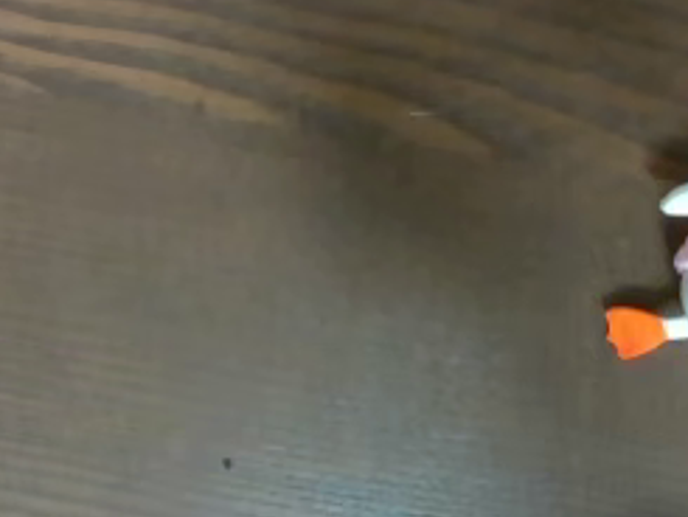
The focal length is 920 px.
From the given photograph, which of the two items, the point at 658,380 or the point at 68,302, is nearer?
the point at 658,380

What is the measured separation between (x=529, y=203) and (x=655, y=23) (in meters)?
0.070

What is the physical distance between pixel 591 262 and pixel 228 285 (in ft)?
0.361

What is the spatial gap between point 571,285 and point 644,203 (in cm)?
3.4

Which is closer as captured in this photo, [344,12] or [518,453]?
[518,453]

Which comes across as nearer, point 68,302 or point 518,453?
point 518,453

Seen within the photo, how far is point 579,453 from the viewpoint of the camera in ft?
0.876

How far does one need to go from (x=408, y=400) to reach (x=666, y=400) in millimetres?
79

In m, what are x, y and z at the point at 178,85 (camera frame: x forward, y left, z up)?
(0.293, 0.049, 0.052)

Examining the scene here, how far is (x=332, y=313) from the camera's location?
0.921 feet

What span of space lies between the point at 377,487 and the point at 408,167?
3.84 inches

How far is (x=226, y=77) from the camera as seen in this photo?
292mm

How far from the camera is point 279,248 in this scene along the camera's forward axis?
0.285 metres

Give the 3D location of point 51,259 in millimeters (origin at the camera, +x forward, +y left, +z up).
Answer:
(292, 85, -1)

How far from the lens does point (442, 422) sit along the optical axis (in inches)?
10.76

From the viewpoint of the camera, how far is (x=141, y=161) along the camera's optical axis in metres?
0.292

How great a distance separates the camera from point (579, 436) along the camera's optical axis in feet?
0.878

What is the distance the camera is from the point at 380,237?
28.1 centimetres

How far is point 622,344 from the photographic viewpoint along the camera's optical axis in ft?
0.865

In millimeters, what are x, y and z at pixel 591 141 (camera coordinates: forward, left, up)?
(277, -77, 36)
